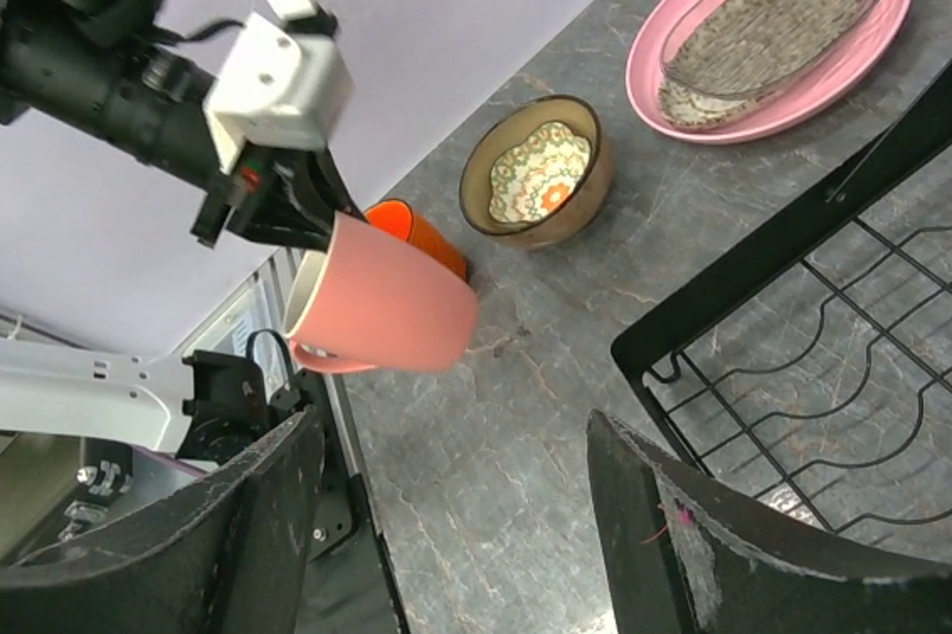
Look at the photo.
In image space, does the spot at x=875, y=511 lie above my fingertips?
no

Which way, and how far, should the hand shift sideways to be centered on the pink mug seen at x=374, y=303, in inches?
left by 1.9

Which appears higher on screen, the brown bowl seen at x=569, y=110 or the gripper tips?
the brown bowl seen at x=569, y=110

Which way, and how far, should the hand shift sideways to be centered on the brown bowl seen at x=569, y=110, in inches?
right by 3.5

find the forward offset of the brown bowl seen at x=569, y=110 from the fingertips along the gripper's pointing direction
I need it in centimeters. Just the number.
40.1

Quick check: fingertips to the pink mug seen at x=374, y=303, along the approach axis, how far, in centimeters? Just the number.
18.1

